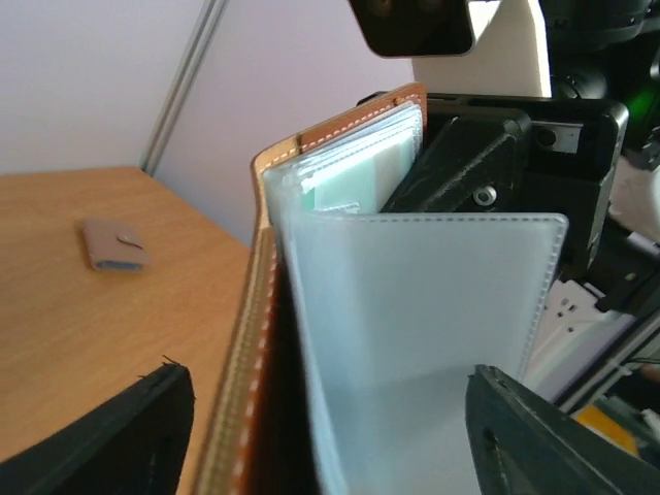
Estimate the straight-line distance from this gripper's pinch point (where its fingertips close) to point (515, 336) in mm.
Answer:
47

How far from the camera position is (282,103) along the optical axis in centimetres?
81.0

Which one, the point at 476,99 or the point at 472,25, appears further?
the point at 476,99

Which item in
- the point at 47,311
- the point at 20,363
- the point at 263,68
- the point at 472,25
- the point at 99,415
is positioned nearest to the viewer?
the point at 99,415

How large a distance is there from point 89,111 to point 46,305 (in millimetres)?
397

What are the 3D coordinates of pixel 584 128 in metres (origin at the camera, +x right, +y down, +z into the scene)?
(0.082, -0.037, 0.127)

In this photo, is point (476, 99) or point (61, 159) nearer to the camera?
point (476, 99)

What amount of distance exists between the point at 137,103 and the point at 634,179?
0.814 metres

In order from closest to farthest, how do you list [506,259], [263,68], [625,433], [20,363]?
1. [506,259]
2. [20,363]
3. [263,68]
4. [625,433]

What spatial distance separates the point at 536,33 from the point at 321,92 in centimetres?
69.7

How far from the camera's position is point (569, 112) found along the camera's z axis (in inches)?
5.09

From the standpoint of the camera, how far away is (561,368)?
779mm

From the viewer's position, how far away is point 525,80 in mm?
142

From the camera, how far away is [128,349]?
48.2cm

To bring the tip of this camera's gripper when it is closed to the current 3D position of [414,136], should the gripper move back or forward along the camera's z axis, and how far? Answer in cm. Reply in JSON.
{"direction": "forward", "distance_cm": 2.9}

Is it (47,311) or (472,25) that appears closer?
(472,25)

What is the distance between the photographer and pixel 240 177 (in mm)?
868

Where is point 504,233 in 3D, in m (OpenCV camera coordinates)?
(0.040, -0.002, 0.090)

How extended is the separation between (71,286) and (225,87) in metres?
0.508

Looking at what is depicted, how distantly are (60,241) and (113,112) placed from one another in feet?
1.010

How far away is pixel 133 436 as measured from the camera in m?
0.068

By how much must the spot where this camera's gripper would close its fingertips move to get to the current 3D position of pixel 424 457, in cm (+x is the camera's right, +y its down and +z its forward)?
(2.6, 2.4, 1.3)

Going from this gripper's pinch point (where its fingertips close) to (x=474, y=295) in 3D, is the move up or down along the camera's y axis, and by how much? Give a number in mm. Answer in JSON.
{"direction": "up", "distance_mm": 22}

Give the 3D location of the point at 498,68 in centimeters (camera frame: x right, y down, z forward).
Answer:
(6.2, -6.3, 14.4)

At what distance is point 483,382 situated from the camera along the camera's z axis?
0.085 meters

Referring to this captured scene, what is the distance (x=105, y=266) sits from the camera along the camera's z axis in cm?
56.8

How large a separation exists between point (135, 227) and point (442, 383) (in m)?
0.699
